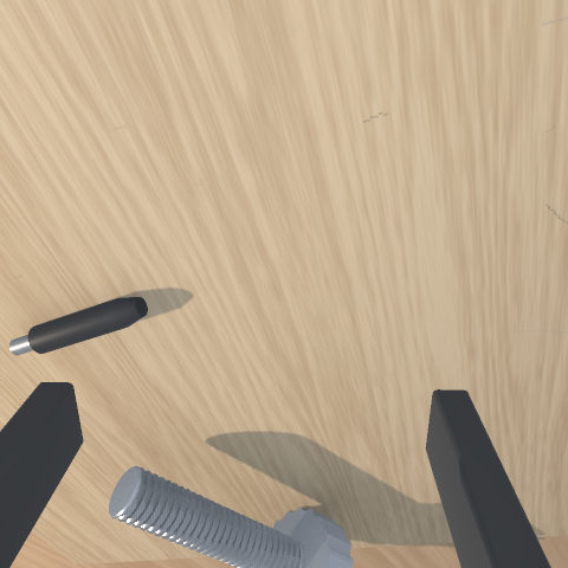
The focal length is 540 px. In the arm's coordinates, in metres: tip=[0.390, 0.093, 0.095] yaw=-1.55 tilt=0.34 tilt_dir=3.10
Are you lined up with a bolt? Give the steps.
Bolt: pixel (227, 527)
Where the gripper would land: (273, 239)
Offset right in the image ≈ -0.021 m
Offset up in the image ≈ -0.126 m
Image right, in the arm's axes = (cos(yaw), sin(yaw)) = (cos(-1.55), sin(-1.55)) = (0.021, -1.000)
Image up, in the arm's axes = (-sin(yaw), cos(yaw)) = (1.000, 0.021)
Move = offset right * image right + offset up * image up = -0.021 * (0.021, -1.000) + (-0.126) * (1.000, 0.021) = (-0.126, 0.018) m
New position = tip + move = (0.390, 0.093) + (-0.126, 0.018) = (0.264, 0.111) m
Distance to move = sqrt((-0.126)^2 + 0.018^2) = 0.127 m
Lined up (within 0.02 m)? 0.127 >= 0.02, so no
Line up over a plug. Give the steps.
Plug: pixel (81, 326)
Where the gripper would land: (273, 239)
Offset right in the image ≈ -0.059 m
Offset up in the image ≈ -0.028 m
Image right, in the arm's axes = (cos(yaw), sin(yaw)) = (cos(-1.55), sin(-1.55)) = (0.021, -1.000)
Image up, in the arm's axes = (-sin(yaw), cos(yaw)) = (1.000, 0.021)
Move = offset right * image right + offset up * image up = -0.059 * (0.021, -1.000) + (-0.028) * (1.000, 0.021) = (-0.029, 0.058) m
New position = tip + move = (0.390, 0.093) + (-0.029, 0.058) = (0.361, 0.151) m
Distance to move = sqrt((-0.029)^2 + 0.058^2) = 0.065 m
Lined up before moving (within 0.02 m)? 0.065 >= 0.02, so no
